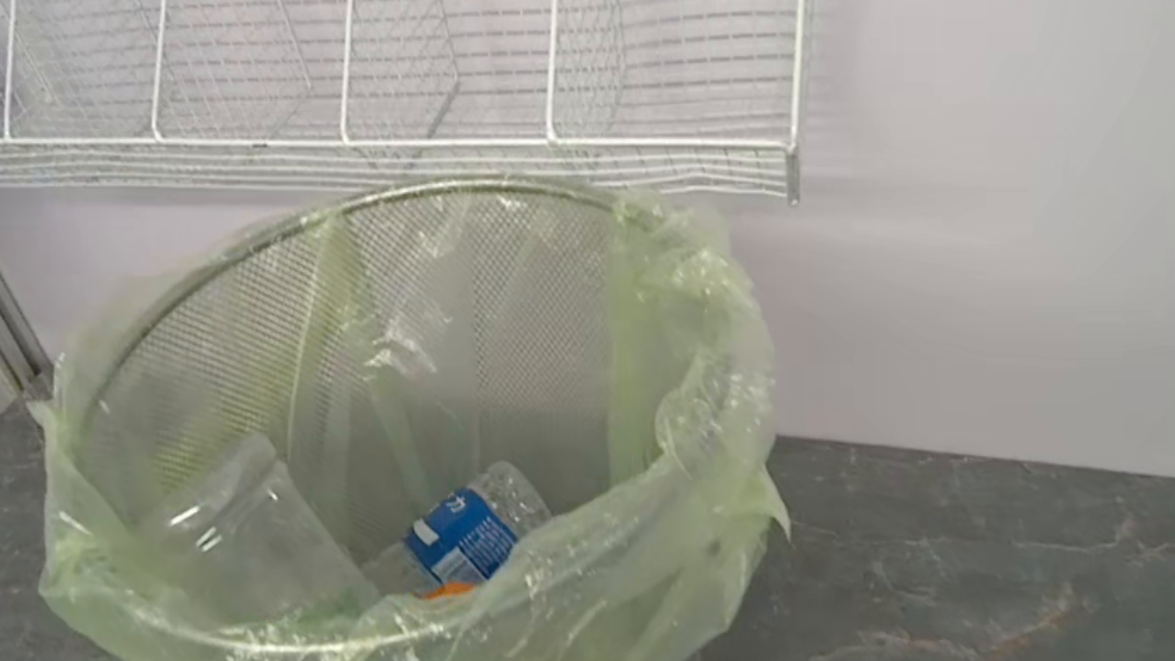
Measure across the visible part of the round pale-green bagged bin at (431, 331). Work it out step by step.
True size: about 26.2 cm
Opposite edges: (38, 411), (714, 636)
Size in pixels = sqrt((714 - 38)^2 + (636 - 411)^2) = 712 px
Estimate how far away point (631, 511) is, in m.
0.281
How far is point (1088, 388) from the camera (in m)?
0.606
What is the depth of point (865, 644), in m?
0.563
